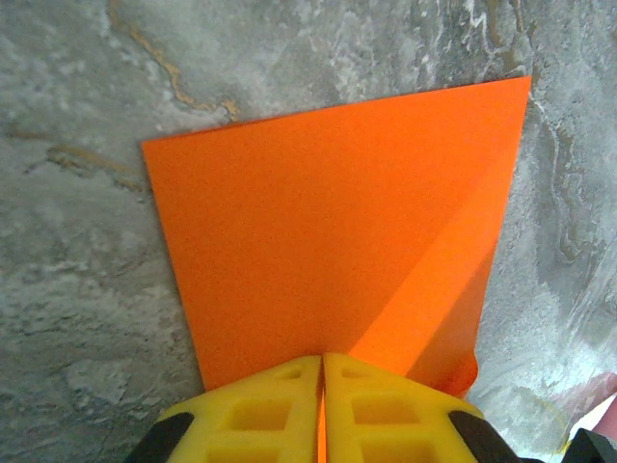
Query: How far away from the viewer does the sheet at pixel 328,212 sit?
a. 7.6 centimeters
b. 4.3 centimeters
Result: a. 7.6 centimeters
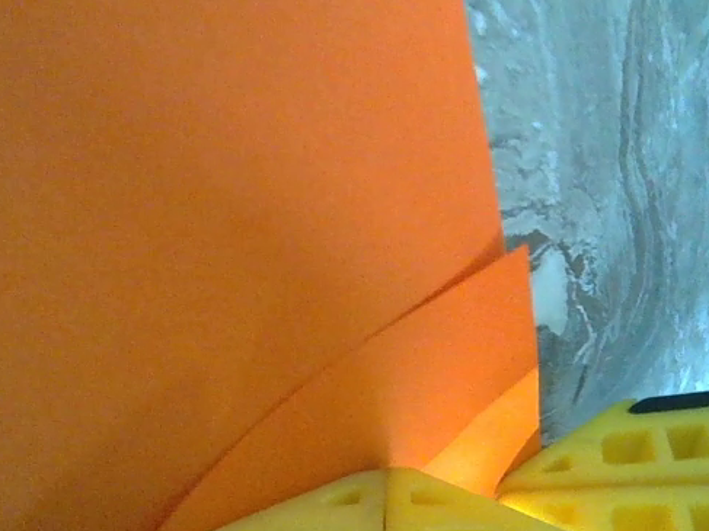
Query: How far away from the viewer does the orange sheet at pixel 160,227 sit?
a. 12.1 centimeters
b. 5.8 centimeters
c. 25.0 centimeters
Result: b. 5.8 centimeters
